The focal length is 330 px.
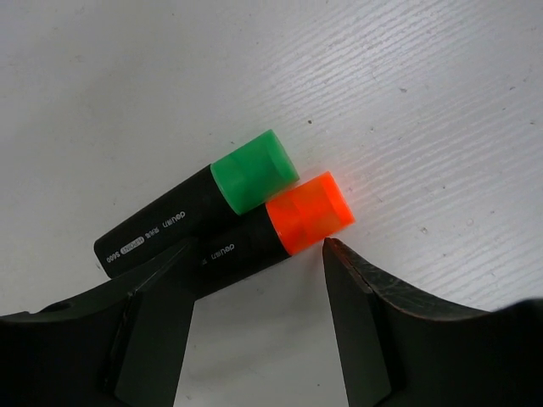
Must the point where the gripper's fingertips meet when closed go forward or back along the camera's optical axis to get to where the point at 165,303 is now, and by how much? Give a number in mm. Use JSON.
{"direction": "back", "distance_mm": 47}

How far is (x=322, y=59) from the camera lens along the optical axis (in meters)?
0.147

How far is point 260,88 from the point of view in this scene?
15.2cm

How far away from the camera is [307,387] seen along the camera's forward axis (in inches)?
6.57

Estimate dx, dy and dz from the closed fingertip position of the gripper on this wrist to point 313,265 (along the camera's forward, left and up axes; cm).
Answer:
(1.0, -2.5, -1.1)

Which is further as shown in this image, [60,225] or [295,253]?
[60,225]

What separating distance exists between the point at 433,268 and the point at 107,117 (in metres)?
0.172

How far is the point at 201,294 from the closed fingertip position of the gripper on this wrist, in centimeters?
3.8

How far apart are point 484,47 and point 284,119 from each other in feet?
0.295

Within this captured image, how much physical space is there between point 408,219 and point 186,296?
102 millimetres

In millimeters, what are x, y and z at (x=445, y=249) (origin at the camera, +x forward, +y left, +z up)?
(151, -79, -19)

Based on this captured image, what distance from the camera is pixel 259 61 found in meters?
0.151

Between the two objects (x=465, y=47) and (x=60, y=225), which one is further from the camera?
(x=60, y=225)

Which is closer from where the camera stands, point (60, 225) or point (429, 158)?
point (429, 158)

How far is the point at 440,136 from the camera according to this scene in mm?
146

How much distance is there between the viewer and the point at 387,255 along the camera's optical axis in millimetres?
155

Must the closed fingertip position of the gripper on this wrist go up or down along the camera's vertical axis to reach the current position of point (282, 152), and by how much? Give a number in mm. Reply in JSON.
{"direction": "up", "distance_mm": 40}

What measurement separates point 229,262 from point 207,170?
0.137 ft

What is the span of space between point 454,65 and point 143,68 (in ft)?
0.462

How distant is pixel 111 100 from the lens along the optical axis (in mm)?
161

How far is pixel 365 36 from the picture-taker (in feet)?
0.473

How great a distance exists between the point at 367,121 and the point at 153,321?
0.118 meters

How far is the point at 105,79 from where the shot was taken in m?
0.160

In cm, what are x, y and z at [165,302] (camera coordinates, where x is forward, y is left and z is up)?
(10.3, 3.4, -2.9)

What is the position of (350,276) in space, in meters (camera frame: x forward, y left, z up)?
(0.096, -0.022, -0.020)
